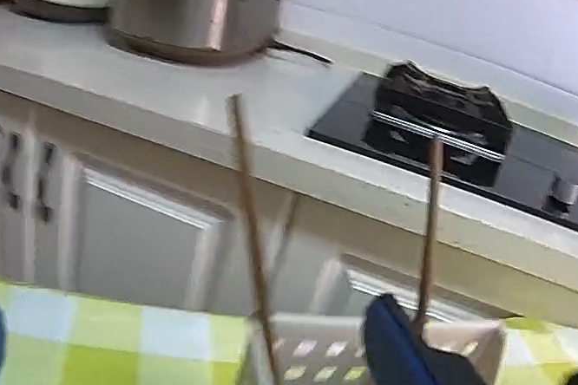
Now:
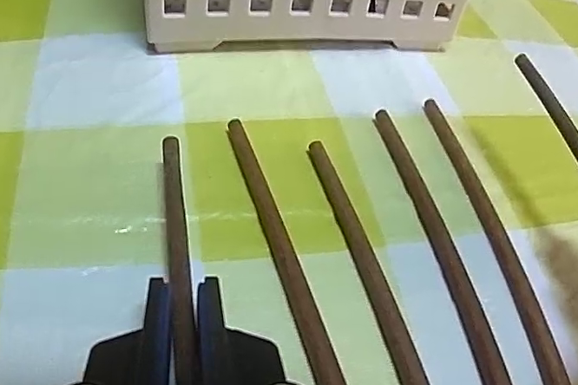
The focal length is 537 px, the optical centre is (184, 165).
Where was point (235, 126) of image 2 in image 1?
out of view
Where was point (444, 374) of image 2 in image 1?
out of view
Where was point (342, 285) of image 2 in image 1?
out of view
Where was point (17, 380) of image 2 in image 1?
out of view
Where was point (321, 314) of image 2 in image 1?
out of view
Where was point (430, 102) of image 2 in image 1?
out of view
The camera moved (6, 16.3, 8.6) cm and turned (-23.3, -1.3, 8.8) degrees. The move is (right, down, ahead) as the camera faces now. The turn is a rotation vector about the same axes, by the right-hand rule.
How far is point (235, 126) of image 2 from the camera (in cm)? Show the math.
Match in image 1: out of view, so can't triangulate
Depth ≈ 18.2 cm
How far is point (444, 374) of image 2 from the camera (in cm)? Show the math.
Match in image 1: out of view, so can't triangulate
Depth ≈ 12.6 cm
